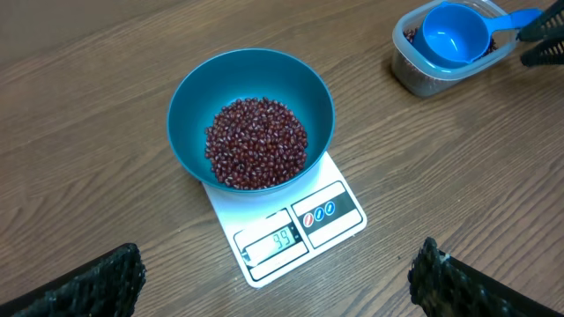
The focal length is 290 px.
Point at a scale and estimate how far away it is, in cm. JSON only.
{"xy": [285, 224], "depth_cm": 32.6}
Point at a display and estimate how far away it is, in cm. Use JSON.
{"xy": [277, 241], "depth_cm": 32.0}
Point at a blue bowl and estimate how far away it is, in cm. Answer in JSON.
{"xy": [248, 73], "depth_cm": 34.6}
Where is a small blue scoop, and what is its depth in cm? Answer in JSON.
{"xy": [453, 36], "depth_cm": 39.5}
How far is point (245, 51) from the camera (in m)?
0.32
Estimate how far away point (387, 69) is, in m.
0.45
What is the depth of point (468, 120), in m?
0.41
